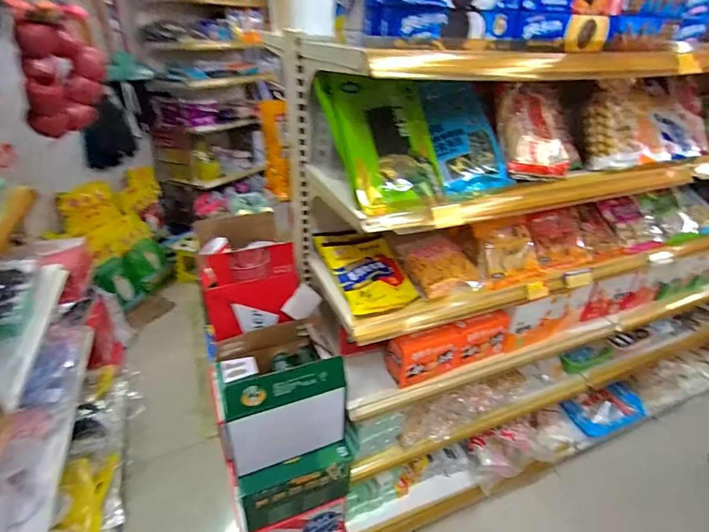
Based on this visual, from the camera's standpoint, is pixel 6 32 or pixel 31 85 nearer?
pixel 6 32

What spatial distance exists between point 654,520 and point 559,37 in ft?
5.76

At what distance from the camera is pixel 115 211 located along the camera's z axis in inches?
96.20

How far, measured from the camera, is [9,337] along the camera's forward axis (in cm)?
101.0

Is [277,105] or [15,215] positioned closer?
[277,105]

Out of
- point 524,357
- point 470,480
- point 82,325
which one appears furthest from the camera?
point 82,325

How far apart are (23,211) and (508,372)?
149.2 cm

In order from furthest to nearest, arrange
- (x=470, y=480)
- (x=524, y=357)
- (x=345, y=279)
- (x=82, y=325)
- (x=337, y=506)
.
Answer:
(x=82, y=325), (x=470, y=480), (x=524, y=357), (x=337, y=506), (x=345, y=279)

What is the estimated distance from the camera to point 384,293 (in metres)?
0.88

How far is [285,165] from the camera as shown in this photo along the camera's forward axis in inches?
39.30

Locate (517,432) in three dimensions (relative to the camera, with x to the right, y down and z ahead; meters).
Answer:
(0.551, 0.561, 1.338)

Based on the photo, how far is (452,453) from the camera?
1337mm

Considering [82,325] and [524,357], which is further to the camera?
[82,325]

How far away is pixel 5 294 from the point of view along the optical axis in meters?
1.00

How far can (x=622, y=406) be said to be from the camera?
155.8cm

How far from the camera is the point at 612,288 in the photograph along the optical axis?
3.905 feet

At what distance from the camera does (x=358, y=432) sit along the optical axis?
103.7cm

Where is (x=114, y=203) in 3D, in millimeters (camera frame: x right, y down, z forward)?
(-1480, -384, 2443)

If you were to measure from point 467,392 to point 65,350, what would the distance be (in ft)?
4.20

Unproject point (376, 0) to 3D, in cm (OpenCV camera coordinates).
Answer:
(3.1, -38.2, 57.1)

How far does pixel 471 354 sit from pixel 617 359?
78.7 cm

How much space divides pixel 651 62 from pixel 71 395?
1.72 m

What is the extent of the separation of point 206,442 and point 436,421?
0.94 meters
